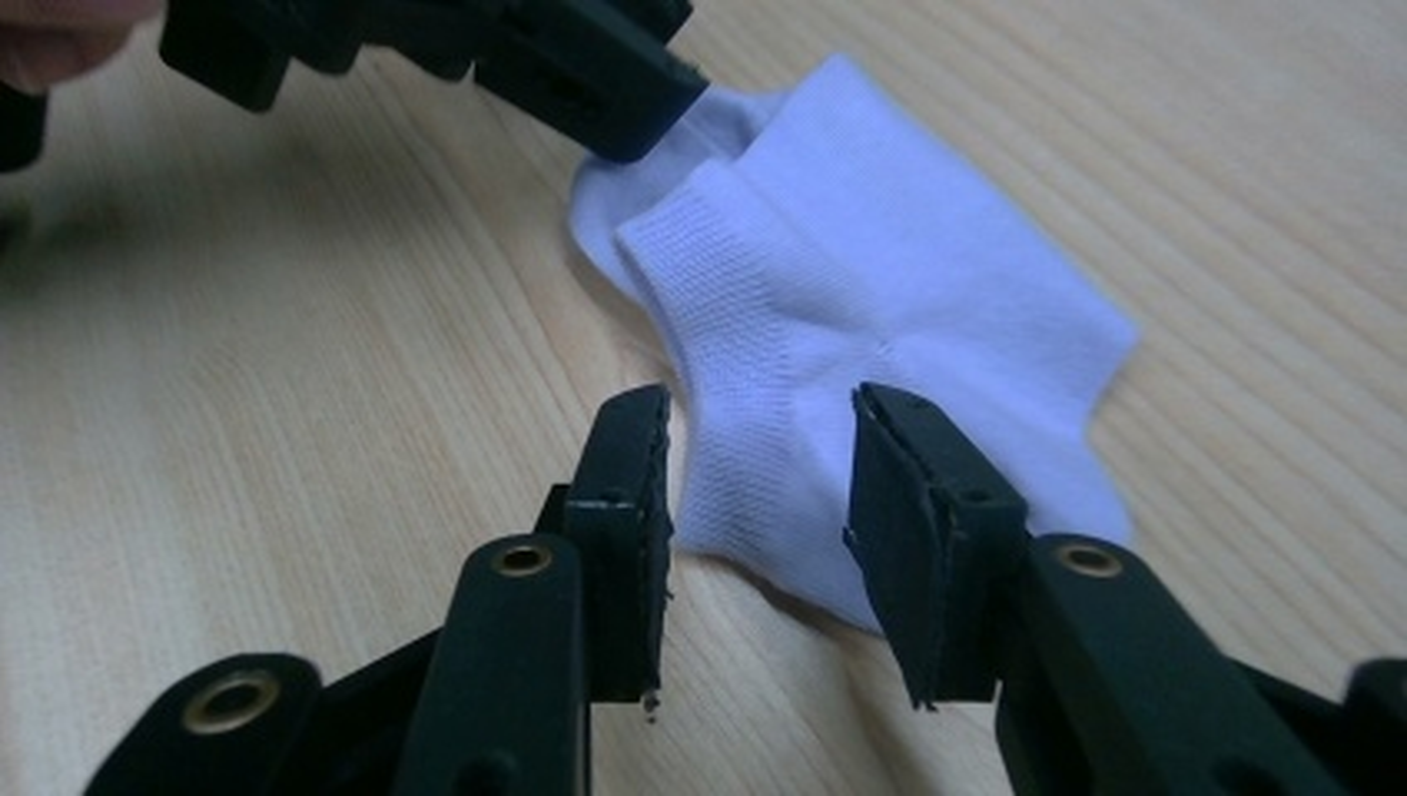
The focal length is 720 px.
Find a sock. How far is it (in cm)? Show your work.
Pixel: (824, 257)
Opposite edges: (689, 395), (1069, 265)
Apparent span = sqrt((1069 - 689)**2 + (395 - 265)**2) = 402 px
Physical span ~ 7.5 cm
Depth = focal length * physical span / apparent span = 720 * 7.5 / 402 = 13.4 cm
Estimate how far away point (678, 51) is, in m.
0.189
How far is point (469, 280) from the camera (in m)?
0.155
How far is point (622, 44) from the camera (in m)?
0.123
